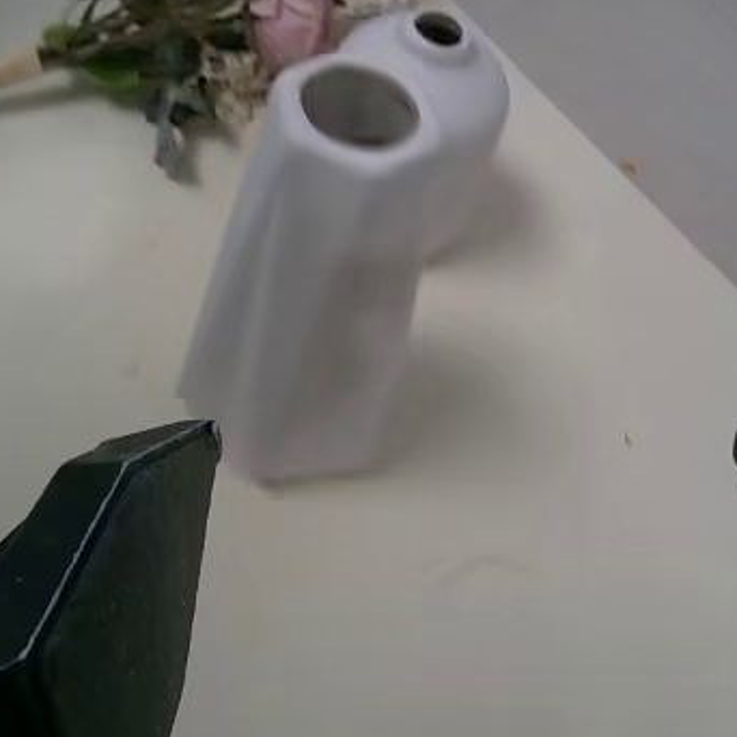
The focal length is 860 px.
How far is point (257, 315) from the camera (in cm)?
24.6
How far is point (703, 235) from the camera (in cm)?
43.8
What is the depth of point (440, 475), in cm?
32.4
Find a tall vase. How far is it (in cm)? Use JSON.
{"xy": [300, 337], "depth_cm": 24.5}
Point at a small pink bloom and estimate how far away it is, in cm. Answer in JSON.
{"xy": [289, 3], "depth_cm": 36.2}
